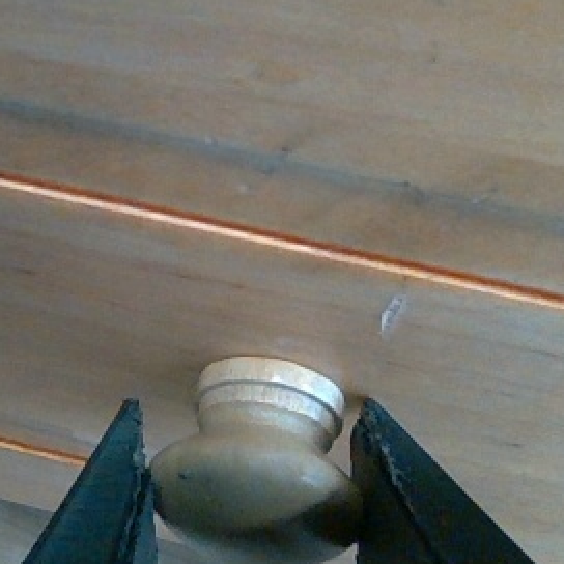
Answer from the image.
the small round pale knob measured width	1.8cm.
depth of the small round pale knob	8.4cm.
